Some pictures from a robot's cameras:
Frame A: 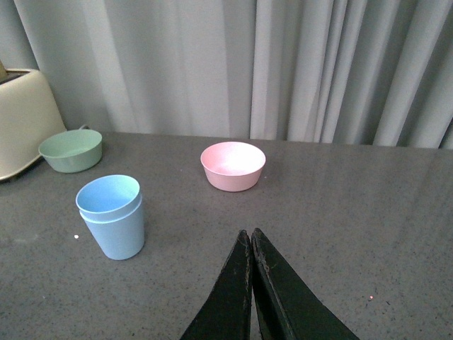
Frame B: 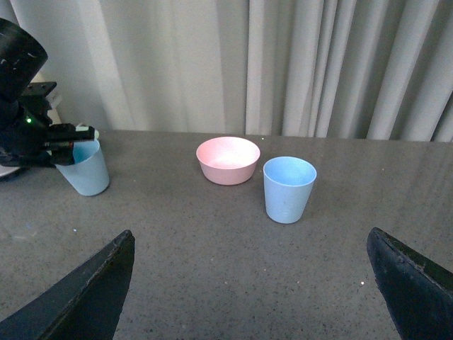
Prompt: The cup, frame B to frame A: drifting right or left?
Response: left

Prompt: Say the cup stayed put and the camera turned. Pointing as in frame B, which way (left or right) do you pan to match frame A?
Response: right

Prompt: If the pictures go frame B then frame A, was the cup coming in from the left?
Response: no

